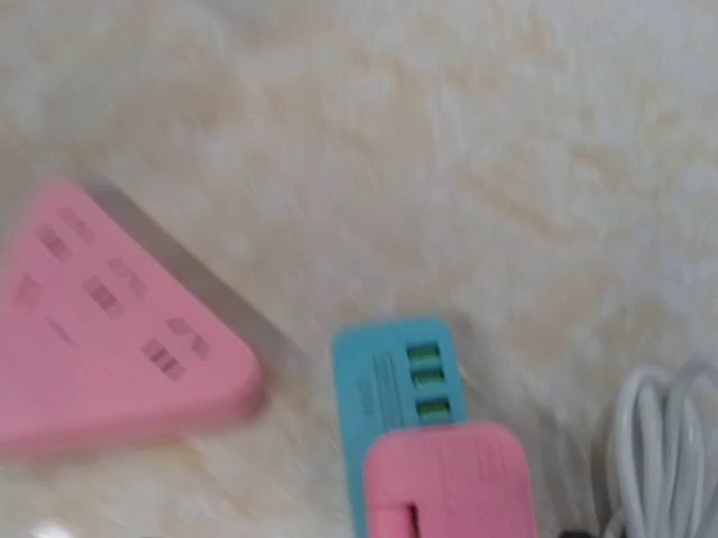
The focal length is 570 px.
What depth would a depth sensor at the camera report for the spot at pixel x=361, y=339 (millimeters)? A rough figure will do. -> 225
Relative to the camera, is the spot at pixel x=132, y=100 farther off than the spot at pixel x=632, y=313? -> yes
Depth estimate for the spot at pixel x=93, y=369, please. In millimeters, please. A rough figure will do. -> 217
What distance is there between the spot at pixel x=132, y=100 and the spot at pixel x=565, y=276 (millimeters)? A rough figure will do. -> 264
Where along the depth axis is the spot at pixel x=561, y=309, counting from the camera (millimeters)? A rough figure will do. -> 257
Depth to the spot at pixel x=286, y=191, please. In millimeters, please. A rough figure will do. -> 291
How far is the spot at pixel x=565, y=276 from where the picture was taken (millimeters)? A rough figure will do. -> 264
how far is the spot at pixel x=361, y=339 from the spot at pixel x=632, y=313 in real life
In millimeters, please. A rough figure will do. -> 132
